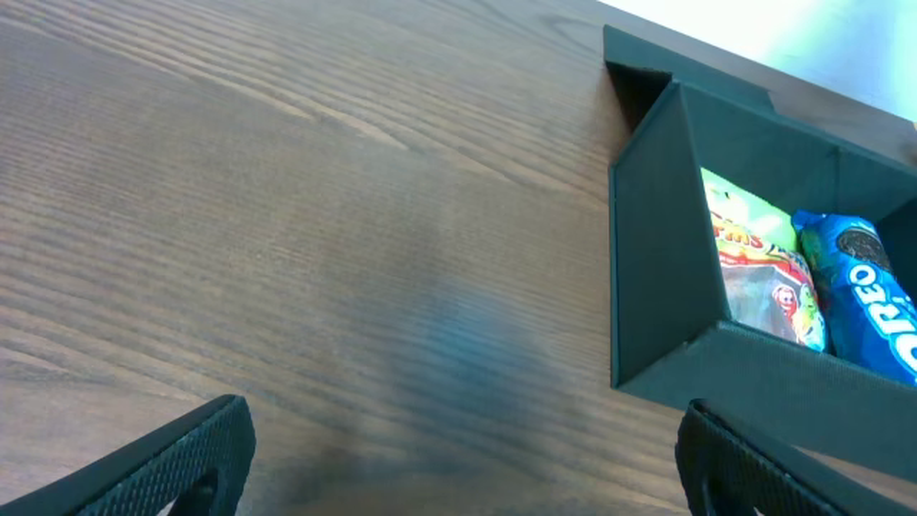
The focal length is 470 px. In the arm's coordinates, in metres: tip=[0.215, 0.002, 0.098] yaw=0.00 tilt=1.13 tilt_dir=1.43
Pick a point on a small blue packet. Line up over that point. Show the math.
Small blue packet: pixel (867, 307)
Spot straight below the gripper: (379, 510)
Offset right in the picture ≈ 0.273 m
Offset up in the picture ≈ 0.115 m
Picture right, in the arm's axes = (cos(yaw), sin(yaw)) = (cos(0.00), sin(0.00)) = (1.000, 0.000)
Picture up, in the arm's axes = (-sin(yaw), cos(yaw)) = (0.000, 1.000)
Move = offset right · picture right + offset up · picture up = 0.273 · (1.000, 0.000) + 0.115 · (0.000, 1.000) = (0.273, 0.115) m
New position = tip + move = (0.215, 0.002) + (0.273, 0.115) = (0.488, 0.117) m
Length of the move = √(0.273² + 0.115²) = 0.296 m
Already lined up (within 0.02 m)? 0.296 ≥ 0.02, so no
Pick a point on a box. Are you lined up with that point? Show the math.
Box: pixel (689, 356)
Spot straight below the gripper: (379, 510)
Offset right in the picture ≈ 0.121 m
Offset up in the picture ≈ 0.058 m
Picture right, in the arm's axes = (cos(yaw), sin(yaw)) = (cos(0.00), sin(0.00)) = (1.000, 0.000)
Picture up, in the arm's axes = (-sin(yaw), cos(yaw)) = (0.000, 1.000)
Move = offset right · picture right + offset up · picture up = 0.121 · (1.000, 0.000) + 0.058 · (0.000, 1.000) = (0.121, 0.058) m
New position = tip + move = (0.215, 0.002) + (0.121, 0.058) = (0.336, 0.060) m
Length of the move = √(0.121² + 0.058²) = 0.134 m
Lined up (within 0.02 m)? 0.134 ≥ 0.02, so no
